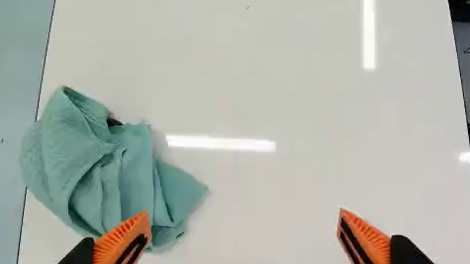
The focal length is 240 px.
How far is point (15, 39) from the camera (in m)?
1.194
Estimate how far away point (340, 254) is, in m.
0.293
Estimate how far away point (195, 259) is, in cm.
28.9
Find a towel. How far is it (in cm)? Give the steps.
Location: (93, 165)
Endpoints: (78, 230), (140, 123)
Size in the image = √((140 − 78)² + (230 − 123)²) = 124 px
Actual size ≈ 13.9 cm
Distance = focal length × actual size ÷ size in the image = 240 × 13.9 ÷ 124 = 26.9 cm
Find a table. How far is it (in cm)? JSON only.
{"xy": [291, 116], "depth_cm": 32.3}
